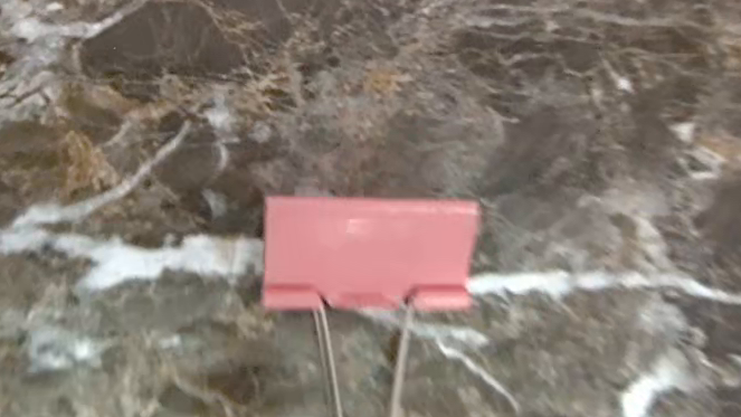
1. Could you tell me the width of the pink clip located at <350, 250>? In centimetres, please. Roughly is fine.
3 cm
2. longest dimension the pink clip located at <350, 250>
In centimetres, please. Roughly is fine.
5 cm
3. If I'm looking through this camera, how far away is the pink clip located at <350, 250>? In centimetres, please. Roughly is fine.
18 cm
